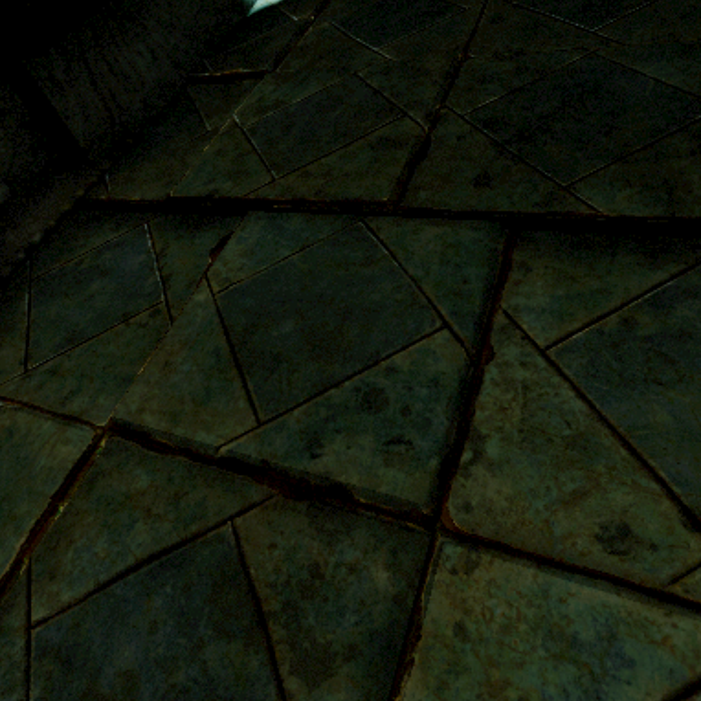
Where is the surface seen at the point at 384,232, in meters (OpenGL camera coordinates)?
(0.09, 0.32, -1.52)

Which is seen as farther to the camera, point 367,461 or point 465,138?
point 465,138

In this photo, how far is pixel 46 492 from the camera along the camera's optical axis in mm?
1324

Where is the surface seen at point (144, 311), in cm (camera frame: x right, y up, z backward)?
(-59, 12, -163)

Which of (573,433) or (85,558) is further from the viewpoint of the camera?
(85,558)

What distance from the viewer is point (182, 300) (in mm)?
1618

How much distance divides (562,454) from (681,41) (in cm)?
135

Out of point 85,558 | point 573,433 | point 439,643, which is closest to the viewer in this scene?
point 439,643

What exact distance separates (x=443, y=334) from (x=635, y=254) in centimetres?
46

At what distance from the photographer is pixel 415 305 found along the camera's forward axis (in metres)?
1.35

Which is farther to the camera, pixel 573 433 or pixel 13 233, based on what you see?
pixel 13 233

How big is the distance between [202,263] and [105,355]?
0.37m

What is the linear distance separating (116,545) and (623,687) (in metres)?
0.91

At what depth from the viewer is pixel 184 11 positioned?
2.34 m

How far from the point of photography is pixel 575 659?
912 mm

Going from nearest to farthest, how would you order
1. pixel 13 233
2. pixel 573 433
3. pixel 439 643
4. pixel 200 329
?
pixel 439 643
pixel 573 433
pixel 200 329
pixel 13 233

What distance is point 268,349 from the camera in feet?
4.55

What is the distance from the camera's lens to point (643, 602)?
929mm

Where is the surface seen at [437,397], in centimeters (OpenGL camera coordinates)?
(17, -8, -120)

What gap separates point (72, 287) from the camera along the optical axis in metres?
1.80

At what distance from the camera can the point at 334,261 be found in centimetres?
151

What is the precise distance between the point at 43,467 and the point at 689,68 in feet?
6.39

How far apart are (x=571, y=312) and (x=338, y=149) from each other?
88cm
